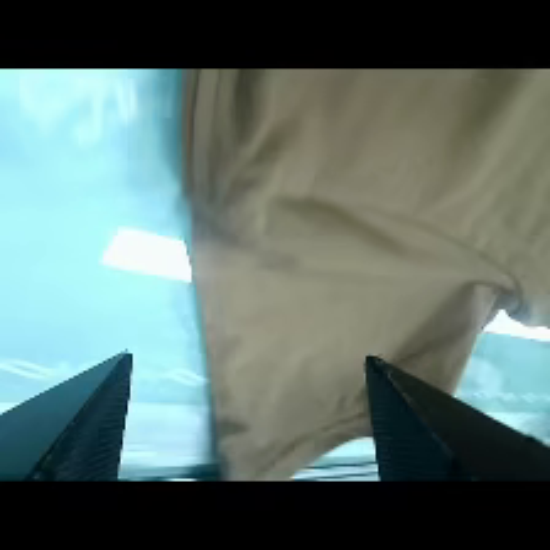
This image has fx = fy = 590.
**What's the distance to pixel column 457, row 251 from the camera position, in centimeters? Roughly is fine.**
The camera is 29 centimeters from pixel column 457, row 251.

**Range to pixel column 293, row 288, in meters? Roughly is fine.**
Looks like 0.25 meters.

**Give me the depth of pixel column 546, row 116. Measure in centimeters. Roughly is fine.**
Its depth is about 25 centimeters.

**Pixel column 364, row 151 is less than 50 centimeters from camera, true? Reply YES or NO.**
YES

